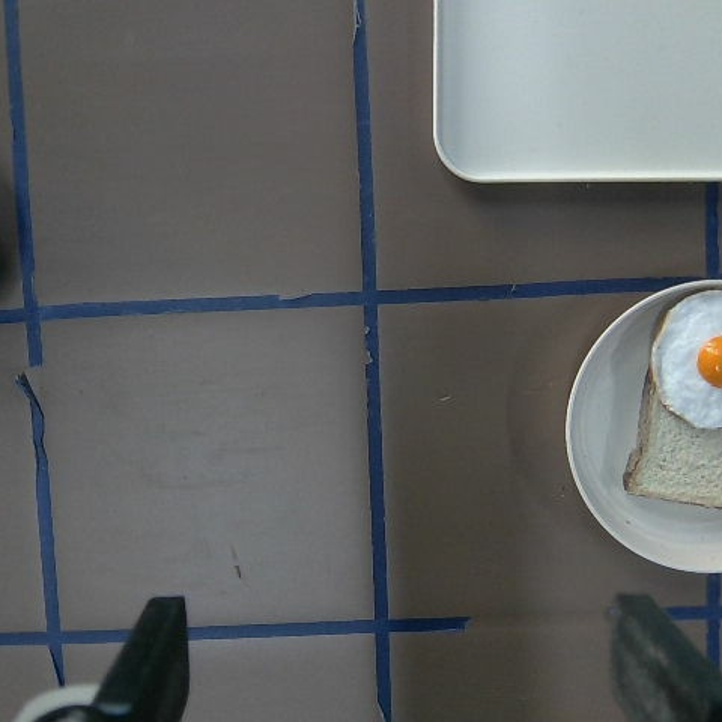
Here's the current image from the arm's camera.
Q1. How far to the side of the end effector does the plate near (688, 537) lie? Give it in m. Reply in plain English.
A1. The arm's lateral step to align the jaws with the plate near (688, 537) is 0.233 metres to the right.

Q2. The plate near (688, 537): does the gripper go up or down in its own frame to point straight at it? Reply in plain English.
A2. In the tool frame, pointing straight at the plate near (688, 537) requires the gripper to move down.

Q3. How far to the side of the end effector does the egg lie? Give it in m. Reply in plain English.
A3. The arm's lateral step to align the jaws with the egg is 0.238 metres to the right.

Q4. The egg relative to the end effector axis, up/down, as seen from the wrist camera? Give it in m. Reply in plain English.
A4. Viewed through the wrist-mounted camera, the egg is displaced vertically from the gripper's boresight by 0.030 metres up.

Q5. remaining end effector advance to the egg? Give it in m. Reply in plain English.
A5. The fingertips would come level with the egg after a forward move of 0.299 metres.

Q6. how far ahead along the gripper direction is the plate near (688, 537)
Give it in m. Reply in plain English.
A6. The forward offset of the plate near (688, 537) from the gripper's fingertips along the gripper's axis is 0.320 metres.

